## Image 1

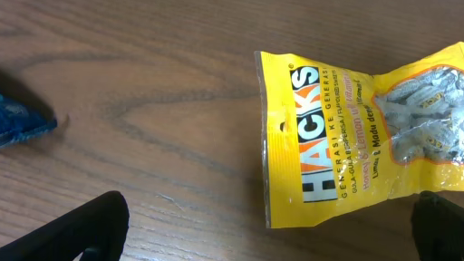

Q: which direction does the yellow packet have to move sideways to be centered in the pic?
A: left
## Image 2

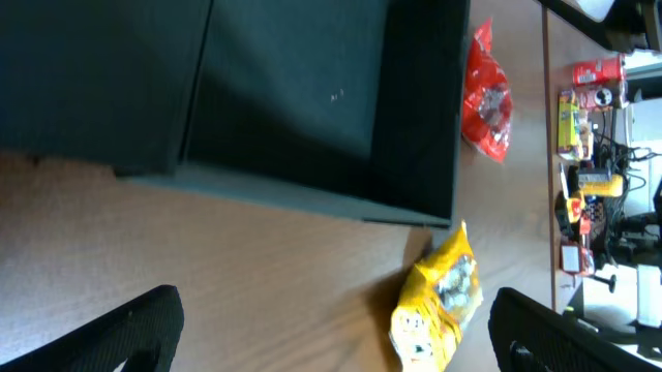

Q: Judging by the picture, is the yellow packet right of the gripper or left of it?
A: right
